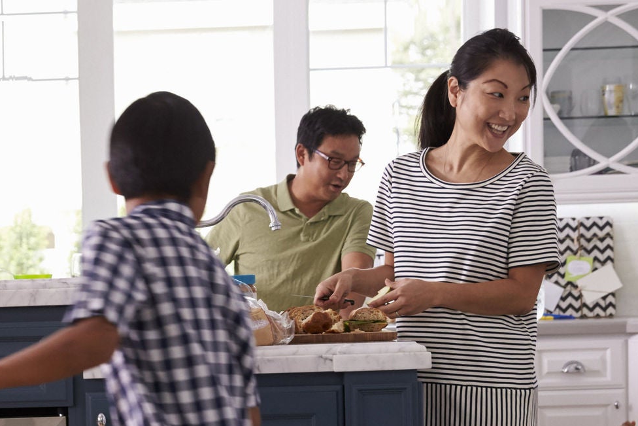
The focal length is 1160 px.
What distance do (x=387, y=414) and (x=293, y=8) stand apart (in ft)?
9.80

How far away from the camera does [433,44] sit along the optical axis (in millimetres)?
4721

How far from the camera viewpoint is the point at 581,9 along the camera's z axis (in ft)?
13.8

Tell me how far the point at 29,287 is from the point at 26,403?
0.21 metres

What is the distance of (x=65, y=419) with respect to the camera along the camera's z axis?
7.15 ft

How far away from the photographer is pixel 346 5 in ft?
15.6

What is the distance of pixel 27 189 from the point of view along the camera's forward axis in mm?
7067

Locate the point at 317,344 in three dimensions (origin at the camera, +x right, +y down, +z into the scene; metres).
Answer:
(0.00, 0.24, 2.15)

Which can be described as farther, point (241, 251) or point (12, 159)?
point (12, 159)

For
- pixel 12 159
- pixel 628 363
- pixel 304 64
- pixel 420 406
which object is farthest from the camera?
pixel 12 159

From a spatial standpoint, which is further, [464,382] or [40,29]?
[40,29]

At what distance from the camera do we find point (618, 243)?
4.51m

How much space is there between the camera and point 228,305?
150 cm

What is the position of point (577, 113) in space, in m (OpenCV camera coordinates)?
(0.95, -0.36, 4.23)

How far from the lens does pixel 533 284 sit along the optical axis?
83.8 inches

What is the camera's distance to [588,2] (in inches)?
166

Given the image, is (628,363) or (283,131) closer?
(628,363)

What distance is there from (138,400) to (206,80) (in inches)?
144

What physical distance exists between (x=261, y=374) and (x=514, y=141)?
8.13ft

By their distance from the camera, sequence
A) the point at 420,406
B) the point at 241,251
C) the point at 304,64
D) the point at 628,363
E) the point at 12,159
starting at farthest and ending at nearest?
the point at 12,159
the point at 304,64
the point at 628,363
the point at 241,251
the point at 420,406

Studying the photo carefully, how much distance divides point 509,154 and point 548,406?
1863mm

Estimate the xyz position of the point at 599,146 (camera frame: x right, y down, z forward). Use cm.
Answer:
(102, -24, 420)

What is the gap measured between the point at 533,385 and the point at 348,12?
2.84m
